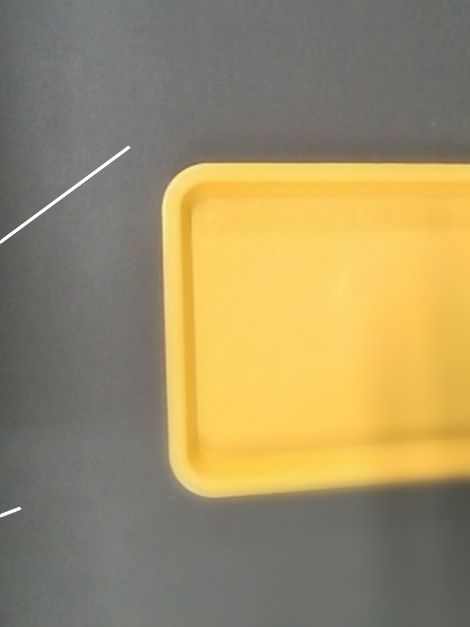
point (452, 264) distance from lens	0.57 metres.
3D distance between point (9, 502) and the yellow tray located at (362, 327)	0.32 metres.
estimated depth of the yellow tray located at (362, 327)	0.56 metres.
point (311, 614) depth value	0.58 metres.
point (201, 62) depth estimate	0.54 metres.
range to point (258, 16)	0.54 metres.
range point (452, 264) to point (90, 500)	0.37 metres.
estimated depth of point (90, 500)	0.55 metres.
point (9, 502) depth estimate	0.55 metres.
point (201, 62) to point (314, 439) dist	0.33 metres.
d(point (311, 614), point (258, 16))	0.51 metres.
